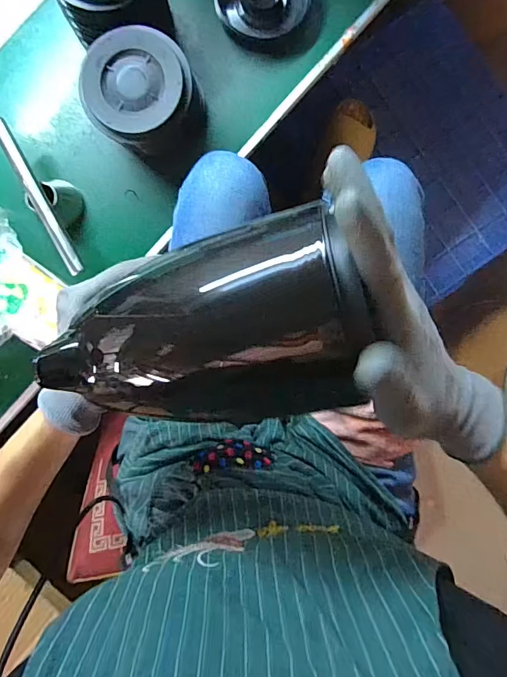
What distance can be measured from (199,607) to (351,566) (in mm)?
112

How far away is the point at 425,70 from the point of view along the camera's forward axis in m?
0.89

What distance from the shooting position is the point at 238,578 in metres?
0.31

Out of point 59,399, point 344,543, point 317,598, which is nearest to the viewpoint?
point 317,598

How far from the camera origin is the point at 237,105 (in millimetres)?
549

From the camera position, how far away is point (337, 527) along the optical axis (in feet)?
1.29

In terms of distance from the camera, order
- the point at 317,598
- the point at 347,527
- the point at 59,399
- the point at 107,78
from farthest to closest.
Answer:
the point at 107,78 → the point at 347,527 → the point at 59,399 → the point at 317,598

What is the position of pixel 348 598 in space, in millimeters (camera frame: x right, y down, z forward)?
(58, 157, 295)

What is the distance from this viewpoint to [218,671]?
0.23 m

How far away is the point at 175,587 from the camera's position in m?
0.30

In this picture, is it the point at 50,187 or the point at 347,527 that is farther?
the point at 50,187

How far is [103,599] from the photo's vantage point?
31.0 cm

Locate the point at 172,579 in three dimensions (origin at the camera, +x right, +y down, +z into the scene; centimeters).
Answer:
(-5.3, 15.4, 30.9)

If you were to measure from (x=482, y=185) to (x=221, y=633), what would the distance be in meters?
0.97

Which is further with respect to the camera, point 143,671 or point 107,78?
point 107,78

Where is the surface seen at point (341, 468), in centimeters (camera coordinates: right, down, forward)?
(9.9, 14.0, 51.7)

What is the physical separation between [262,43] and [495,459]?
0.55 m

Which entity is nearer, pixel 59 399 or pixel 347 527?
pixel 59 399

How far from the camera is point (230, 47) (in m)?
0.54

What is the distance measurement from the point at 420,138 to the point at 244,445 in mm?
799

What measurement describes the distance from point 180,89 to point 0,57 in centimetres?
29.3

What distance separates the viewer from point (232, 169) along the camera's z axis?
45.1cm

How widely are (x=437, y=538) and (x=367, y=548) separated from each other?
1.19 metres
